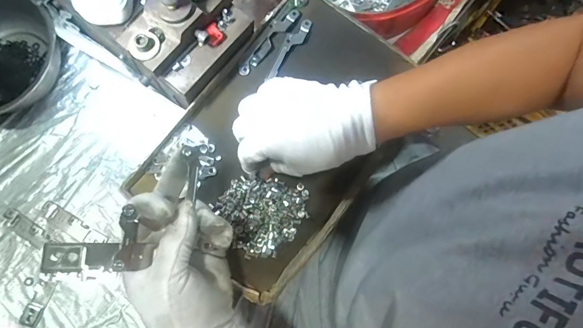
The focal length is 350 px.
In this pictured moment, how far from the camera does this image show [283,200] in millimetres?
365

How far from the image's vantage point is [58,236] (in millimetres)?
401

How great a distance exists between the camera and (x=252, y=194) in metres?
0.365

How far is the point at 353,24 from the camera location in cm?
40.5

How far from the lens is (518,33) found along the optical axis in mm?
334

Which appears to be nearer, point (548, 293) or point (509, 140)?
point (548, 293)

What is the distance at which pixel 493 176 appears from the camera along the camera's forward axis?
267mm

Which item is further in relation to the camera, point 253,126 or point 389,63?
point 389,63

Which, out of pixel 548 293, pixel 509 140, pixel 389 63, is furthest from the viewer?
pixel 389 63

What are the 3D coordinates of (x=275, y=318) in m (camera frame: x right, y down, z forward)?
(-0.024, 0.213, 0.488)

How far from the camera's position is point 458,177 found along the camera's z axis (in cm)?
29.4

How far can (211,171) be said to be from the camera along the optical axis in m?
0.369

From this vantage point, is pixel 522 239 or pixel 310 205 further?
pixel 310 205

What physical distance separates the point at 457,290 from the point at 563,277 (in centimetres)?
5.5

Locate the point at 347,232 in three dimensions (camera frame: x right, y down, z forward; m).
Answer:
(0.063, 0.079, 0.411)

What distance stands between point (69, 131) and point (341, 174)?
0.341 m

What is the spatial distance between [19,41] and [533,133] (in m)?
0.587

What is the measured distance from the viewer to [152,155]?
1.192ft

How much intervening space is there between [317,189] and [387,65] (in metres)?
0.162

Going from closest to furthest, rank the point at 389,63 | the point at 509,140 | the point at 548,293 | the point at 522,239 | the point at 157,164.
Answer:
the point at 548,293, the point at 522,239, the point at 509,140, the point at 157,164, the point at 389,63

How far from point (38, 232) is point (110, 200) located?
0.091 meters

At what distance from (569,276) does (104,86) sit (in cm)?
49.2

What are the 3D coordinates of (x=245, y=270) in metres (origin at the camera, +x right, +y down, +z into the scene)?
(-0.047, 0.106, 0.351)
